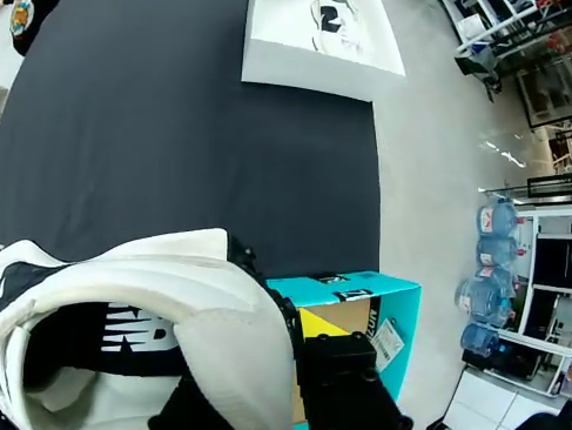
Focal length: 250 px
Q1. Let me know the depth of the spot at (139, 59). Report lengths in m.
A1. Close to 0.383 meters.

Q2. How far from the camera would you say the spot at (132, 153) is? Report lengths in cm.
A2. The depth is 38.3 centimeters.

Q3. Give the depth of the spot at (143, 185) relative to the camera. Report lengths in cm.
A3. Roughly 38.9 centimeters from the viewpoint.

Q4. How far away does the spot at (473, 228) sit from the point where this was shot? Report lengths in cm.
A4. It's 176.4 centimeters away.

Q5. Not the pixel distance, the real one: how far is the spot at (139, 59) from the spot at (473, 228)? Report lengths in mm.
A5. 2486 millimeters

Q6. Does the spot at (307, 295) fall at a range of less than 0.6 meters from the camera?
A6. Yes

